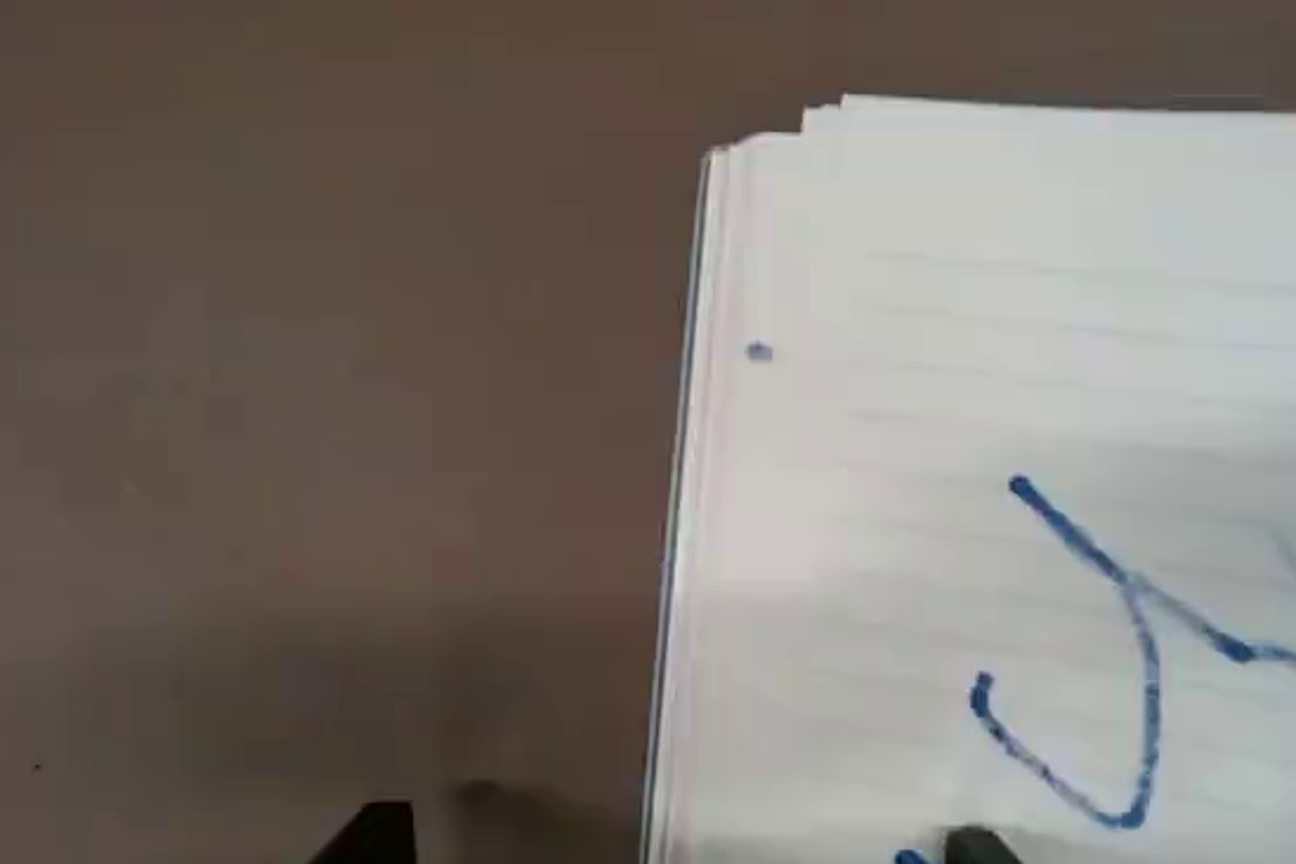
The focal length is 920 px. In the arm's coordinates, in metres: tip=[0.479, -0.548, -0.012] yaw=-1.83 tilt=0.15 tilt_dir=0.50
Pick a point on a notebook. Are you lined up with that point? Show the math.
Notebook: at (1082, 496)
Spot straight below the gripper: (690, 819)
Offset right in the image ~ 0.062 m
Offset up in the image ~ 0.055 m
Image right, in the arm's axes = (cos(yaw), sin(yaw)) = (cos(-1.83), sin(-1.83)) = (-0.256, -0.967)
Image up, in the arm's axes = (-sin(yaw), cos(yaw)) = (0.967, -0.256)
Move = offset right * image right + offset up * image up = 0.062 * (-0.256, -0.967) + 0.055 * (0.967, -0.256) = (0.037, -0.074) m
Goal = tip + move = (0.479, -0.548) + (0.037, -0.074) = (0.516, -0.622) m
Length of the move = sqrt(0.037**2 + (-0.074)**2) = 0.083 m
Lined up (within 0.02 m)? 0.083 >= 0.02, so no
